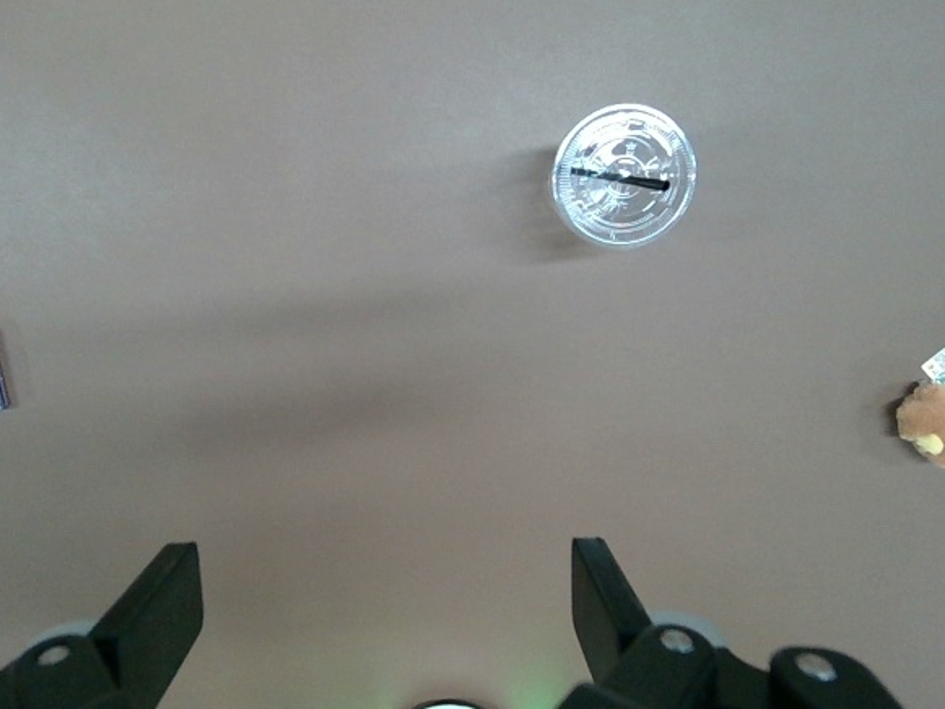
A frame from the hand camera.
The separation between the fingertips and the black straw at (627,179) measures 0.340 m.
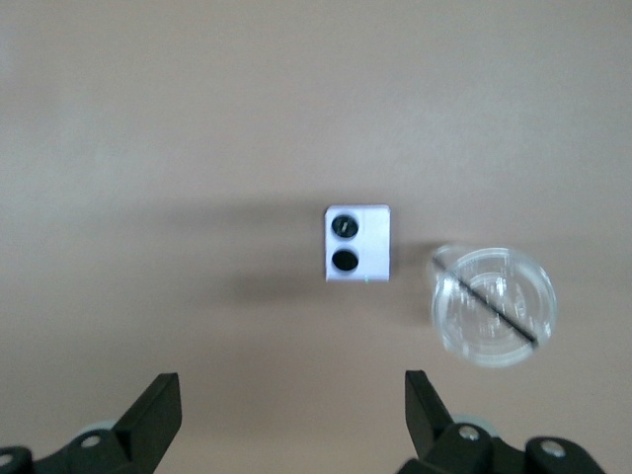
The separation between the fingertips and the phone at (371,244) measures 0.294 m.
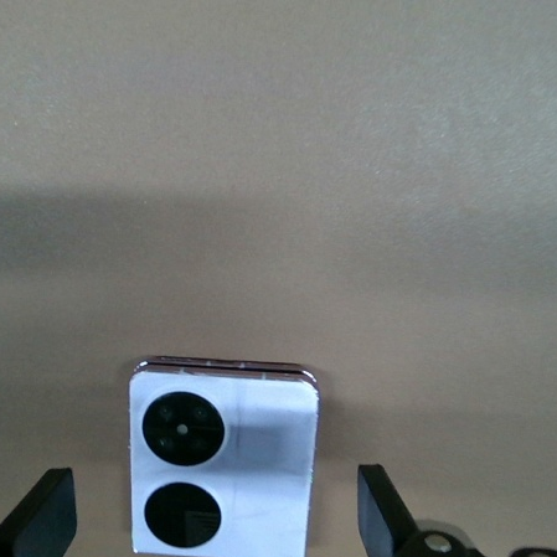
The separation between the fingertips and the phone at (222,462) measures 0.022 m.
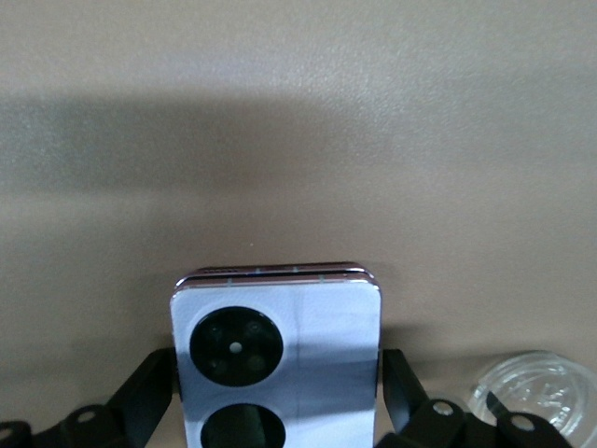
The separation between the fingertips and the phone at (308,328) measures 0.045 m.
